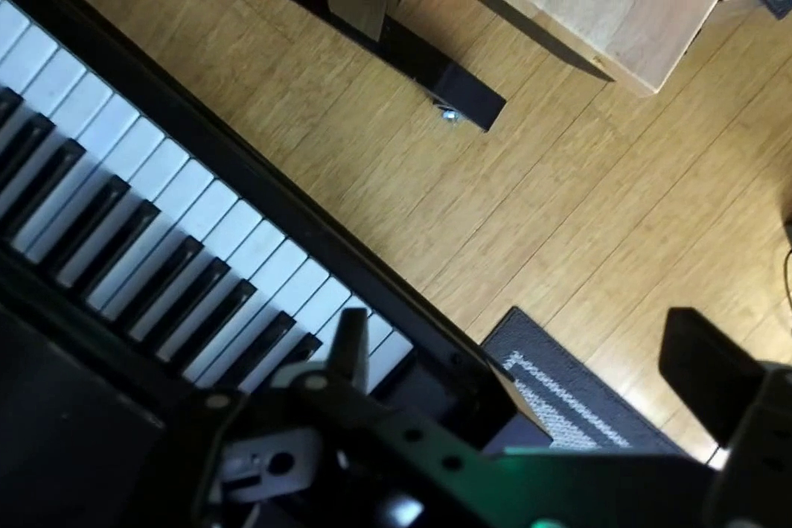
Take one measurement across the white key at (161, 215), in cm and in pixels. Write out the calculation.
Real size ≈ 14.5 cm
Edges: (88, 304), (203, 166)
Apparent size = √((203 - 88)² + (304 - 166)²) = 180 px
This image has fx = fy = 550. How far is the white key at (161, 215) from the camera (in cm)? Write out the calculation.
Depth = focal length · real size / apparent size = 550 · 14.5 / 180 = 44.3 cm
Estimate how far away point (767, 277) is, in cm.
130.1
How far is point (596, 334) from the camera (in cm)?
127.5
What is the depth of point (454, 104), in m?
1.141
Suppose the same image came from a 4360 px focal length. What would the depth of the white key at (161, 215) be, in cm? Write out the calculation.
Depth = focal length · real size / apparent size = 4360 · 14.5 / 180 = 351.2 cm
